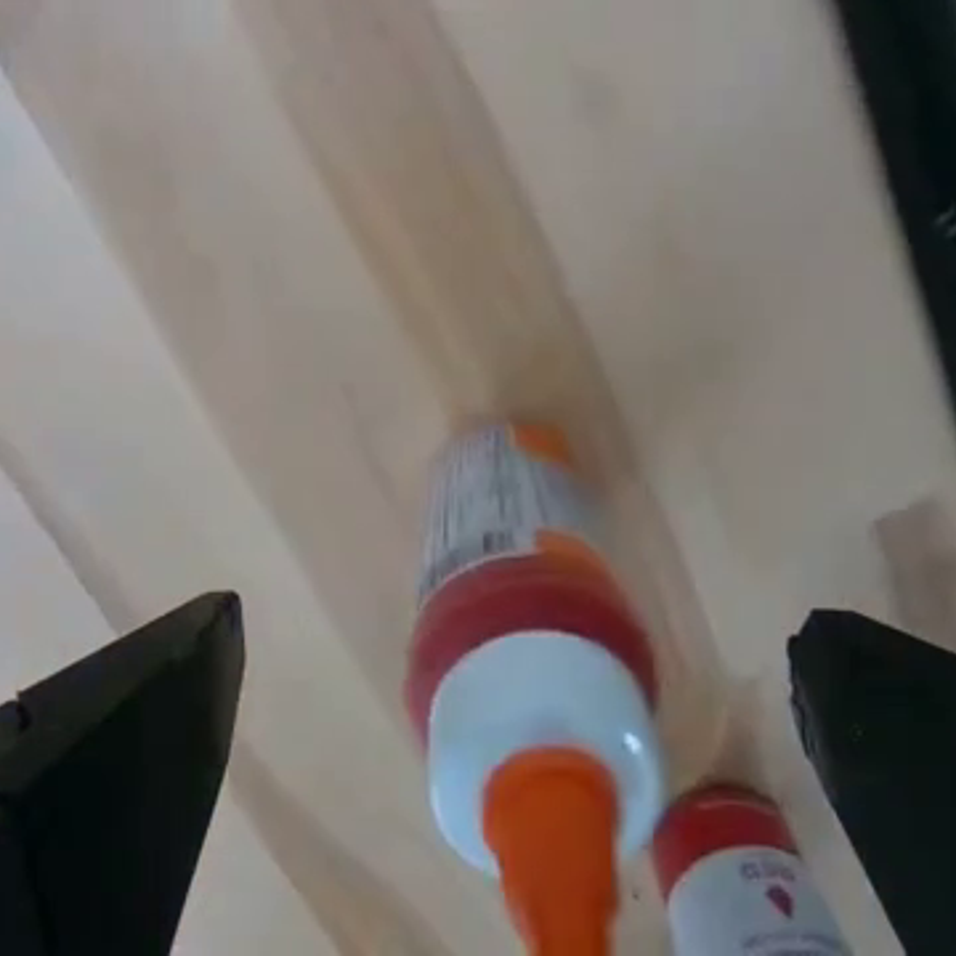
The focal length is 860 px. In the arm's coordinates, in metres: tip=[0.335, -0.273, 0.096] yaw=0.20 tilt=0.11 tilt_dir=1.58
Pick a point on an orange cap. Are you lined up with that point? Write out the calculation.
Orange cap: at (553, 819)
Going straight down, the gripper lands at: (527, 637)
Error right in the image ~ 0.002 m
Error up in the image ~ -0.012 m
Image right, in the arm's axes = (cos(yaw), sin(yaw)) = (cos(0.20), sin(0.20)) = (0.980, 0.199)
Image up, in the arm's axes = (-sin(yaw), cos(yaw)) = (-0.199, 0.980)
Move = error right * image right + error up * image up = 0.002 * (0.980, 0.199) + (-0.012) * (-0.199, 0.980) = (0.004, -0.011) m
Target = tip + move = (0.335, -0.273) + (0.004, -0.011) = (0.339, -0.284) m
Distance to move = sqrt(0.004**2 + (-0.011)**2) = 0.012 m
Lined up (within 0.02 m)? 0.012 < 0.02, so yes
